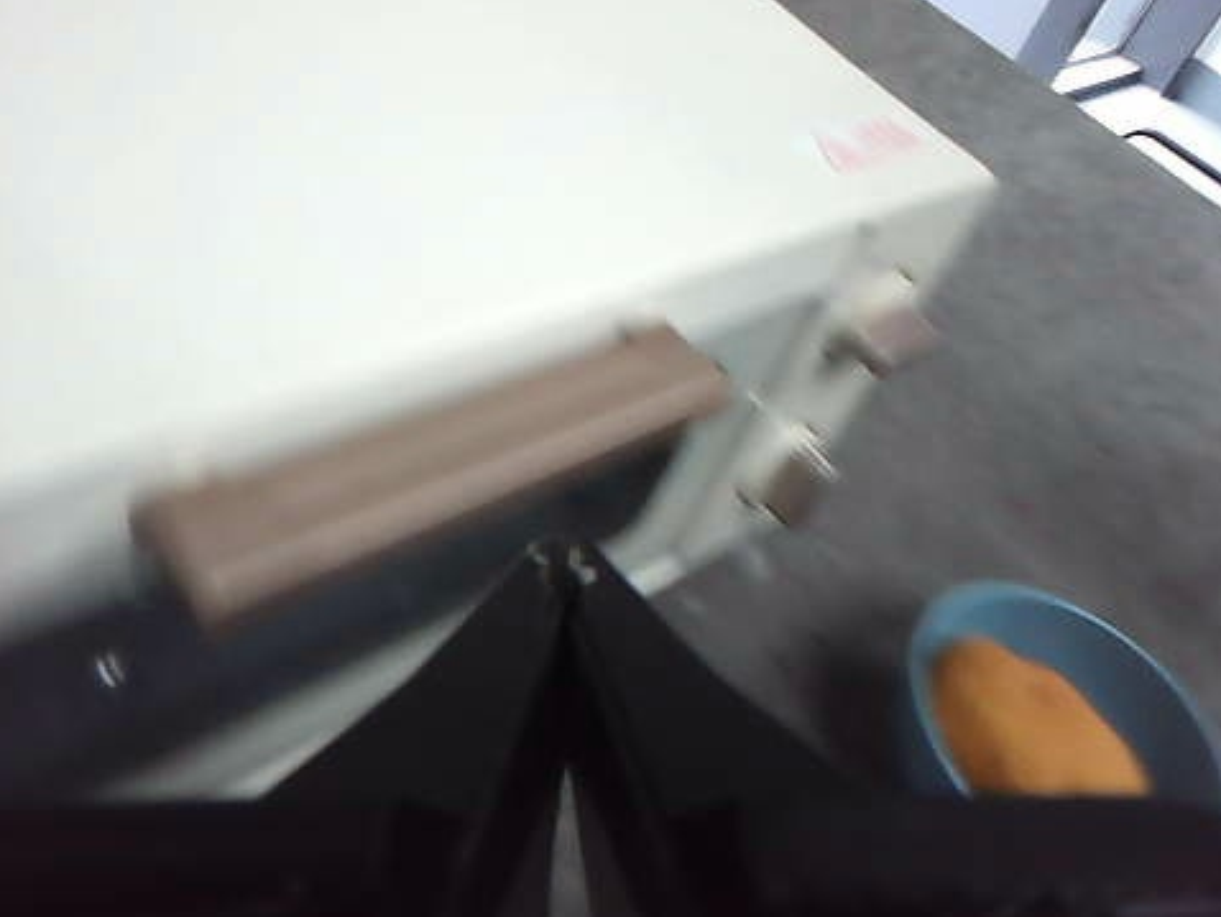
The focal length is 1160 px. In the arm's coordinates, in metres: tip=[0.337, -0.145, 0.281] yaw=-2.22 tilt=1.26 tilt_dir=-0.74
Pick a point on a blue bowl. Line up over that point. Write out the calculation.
Blue bowl: pixel (1040, 627)
Where the gripper would land: (452, 906)
Error right in the image ≈ 0.250 m
Error up in the image ≈ 0.208 m
Image right, in the arm's axes = (cos(yaw), sin(yaw)) = (cos(-2.22), sin(-2.22)) = (-0.605, -0.797)
Image up, in the arm's axes = (-sin(yaw), cos(yaw)) = (0.797, -0.605)
Move = error right × image right + error up × image up = 0.250 × (-0.605, -0.797) + 0.208 × (0.797, -0.605) = (0.015, -0.325) m
Goal = tip + move = (0.337, -0.145) + (0.015, -0.325) = (0.352, -0.470) m
Length of the move = √(0.015² + (-0.325)²) = 0.325 m
Lined up before moving (within 0.02 m)? 0.325 ≥ 0.02, so no
